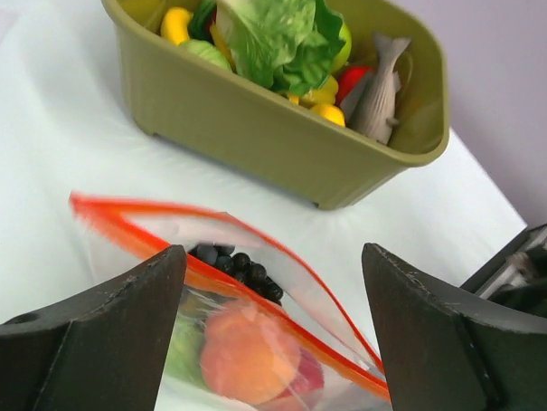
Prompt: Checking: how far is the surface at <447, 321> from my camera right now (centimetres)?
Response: About 7.7 centimetres.

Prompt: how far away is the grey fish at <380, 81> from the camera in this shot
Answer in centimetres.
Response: 49.2 centimetres.

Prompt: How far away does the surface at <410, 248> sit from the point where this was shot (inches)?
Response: About 20.4 inches from the camera.

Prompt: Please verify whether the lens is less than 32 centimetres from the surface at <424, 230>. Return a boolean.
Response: false

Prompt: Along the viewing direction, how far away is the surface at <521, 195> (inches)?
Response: Around 26.8 inches.

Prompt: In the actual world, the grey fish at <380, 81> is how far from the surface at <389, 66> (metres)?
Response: Approximately 0.025 metres.

